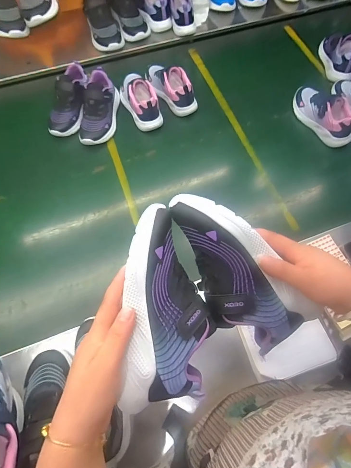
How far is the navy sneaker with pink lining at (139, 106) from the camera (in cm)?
80.2
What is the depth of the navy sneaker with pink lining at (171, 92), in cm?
82.3
